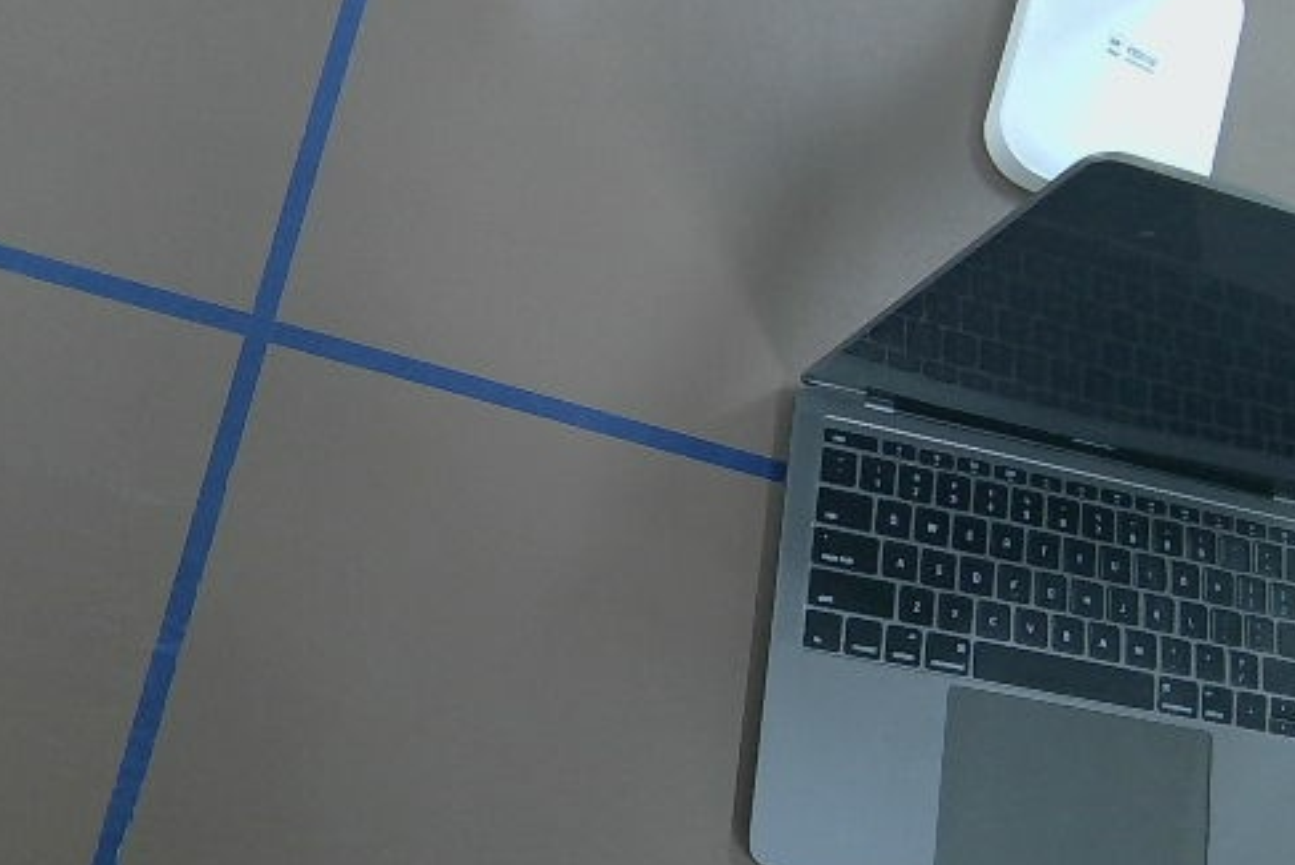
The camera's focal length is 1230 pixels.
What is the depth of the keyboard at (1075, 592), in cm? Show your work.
Real size ≈ 10.2 cm
Endpoints: (1057, 693), (1095, 483)
Size in the image = √((1095 - 1057)² + (693 - 483)²) = 213 px
Depth = focal length · real size / size in the image = 1230 · 10.2 / 213 = 58.9 cm
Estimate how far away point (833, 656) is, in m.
0.545
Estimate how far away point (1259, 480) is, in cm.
60.8
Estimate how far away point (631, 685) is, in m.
0.528
